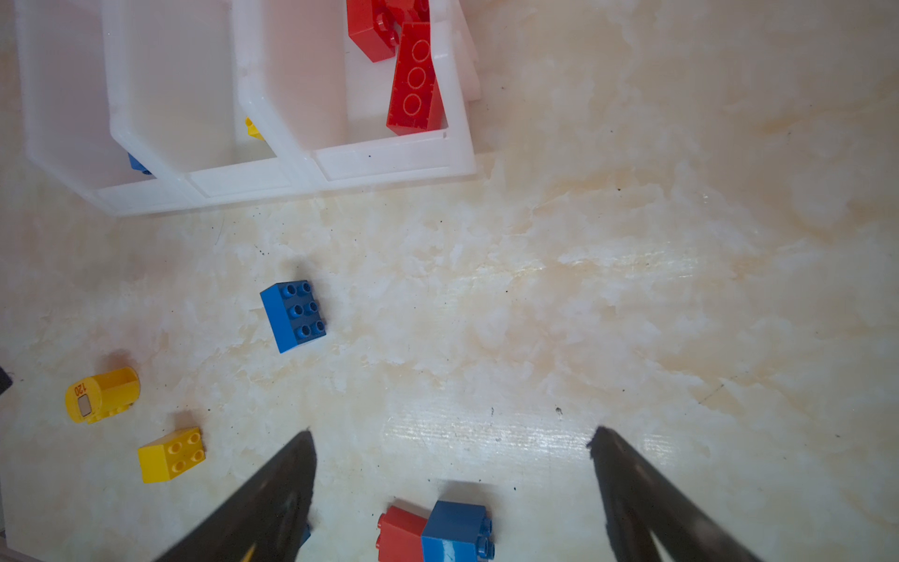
Q: If a waterline drawn on the image rose steadily from its bottom edge, which of the yellow lego at (166, 457) or the red lego at (416, 104) would it reach first?
A: the yellow lego
Q: Sweeping your eyes across from the right edge, would the blue lego at (291, 307) be seen after or before the midpoint?
A: after
Q: If the photo were read like a map with north at the top, which of the red lego at (416, 104) or the blue lego at (291, 307) would be further north?
A: the red lego
Q: To protect a centred gripper from the yellow lego at (166, 457), on which side should a bumper pad go, right or left?
A: left
Q: Suppose the image is cut down the middle and the two halves trade places. Would the yellow lego at (166, 457) then sit in the left-hand half?
A: no
Q: If someone looks at this photo as it is, which side, right or left, should they search for the blue lego at (291, 307)?
A: left
